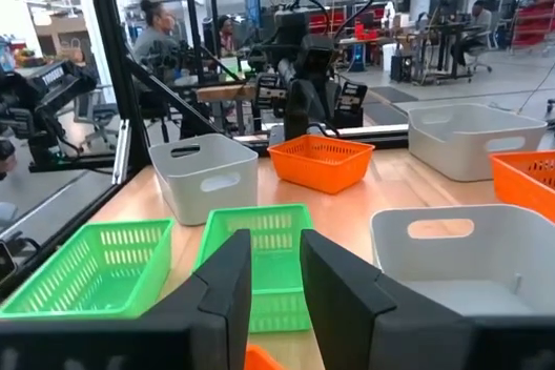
| Tool tip up/down in camera frame to the grey basket at pixel x=506, y=271 | down |
| tool tip to the orange basket at pixel x=321, y=163 | 446 mm |
| the grey basket at pixel x=506, y=271 offset from the gripper tips along pointing direction | 176 mm |
| the grey basket at pixel x=506, y=271 sideways distance from gripper | 233 mm right |
